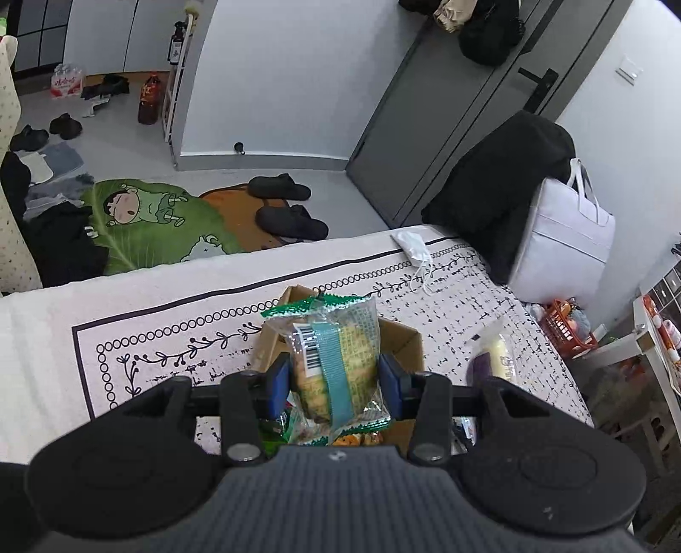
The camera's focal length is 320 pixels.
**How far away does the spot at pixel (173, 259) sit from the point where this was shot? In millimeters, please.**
Roughly 883 millimeters

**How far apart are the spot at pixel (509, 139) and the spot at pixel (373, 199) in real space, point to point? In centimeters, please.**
Roughly 100.7 centimeters

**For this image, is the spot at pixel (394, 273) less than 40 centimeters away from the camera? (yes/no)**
No

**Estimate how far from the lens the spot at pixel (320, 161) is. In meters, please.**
Roughly 1.530 meters

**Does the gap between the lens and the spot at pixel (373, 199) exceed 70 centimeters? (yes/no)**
Yes

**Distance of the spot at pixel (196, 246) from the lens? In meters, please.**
Roughly 0.955 meters

